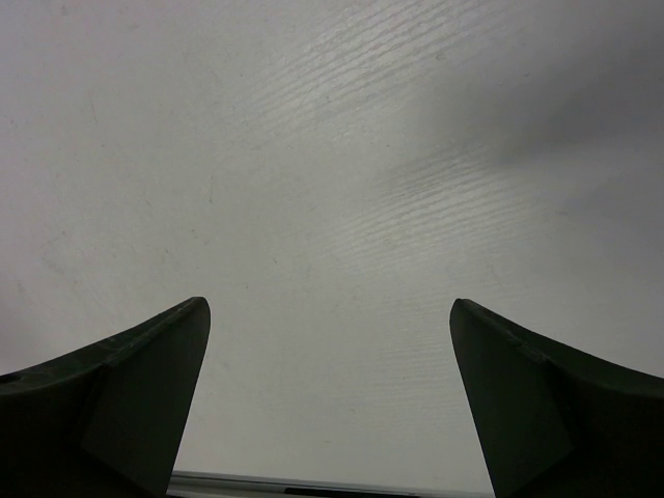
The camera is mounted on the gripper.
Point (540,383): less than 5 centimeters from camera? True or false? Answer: false
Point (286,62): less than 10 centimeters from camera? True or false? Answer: false
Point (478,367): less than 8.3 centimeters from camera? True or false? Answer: false
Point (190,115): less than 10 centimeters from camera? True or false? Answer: false
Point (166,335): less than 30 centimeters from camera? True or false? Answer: true
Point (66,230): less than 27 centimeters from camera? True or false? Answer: false
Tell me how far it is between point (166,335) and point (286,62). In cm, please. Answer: 15.5 centimeters
